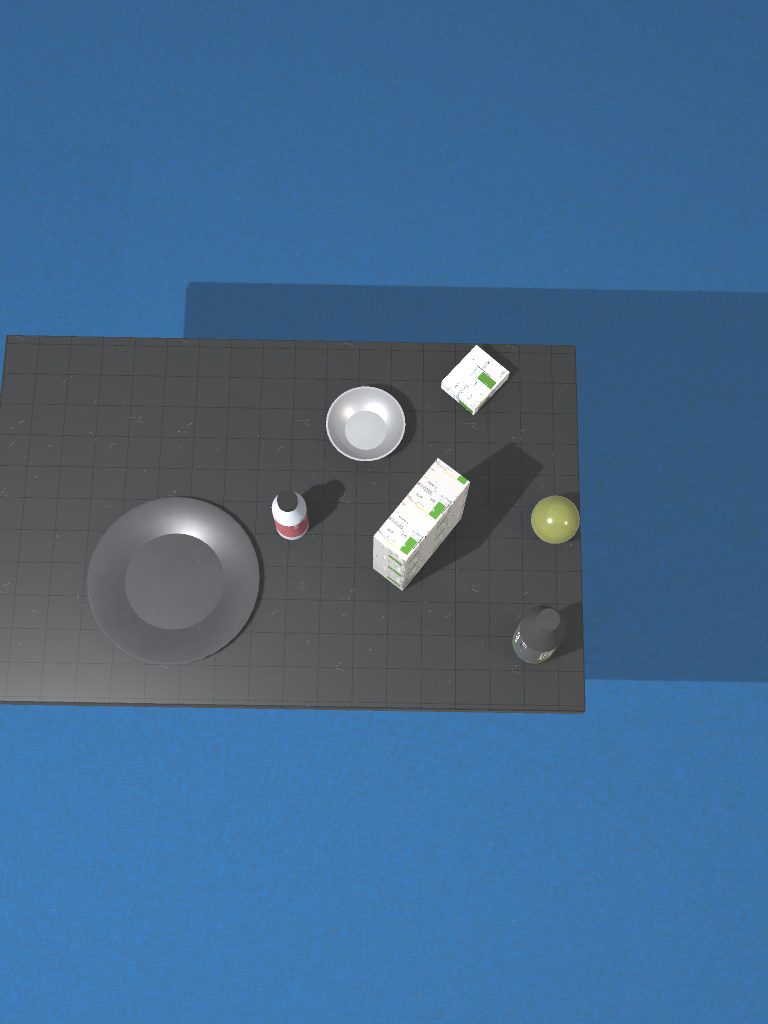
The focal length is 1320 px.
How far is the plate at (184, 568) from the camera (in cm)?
198.4
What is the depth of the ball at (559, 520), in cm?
198.0
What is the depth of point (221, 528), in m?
2.03
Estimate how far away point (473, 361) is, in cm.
208.7
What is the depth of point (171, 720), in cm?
288.7
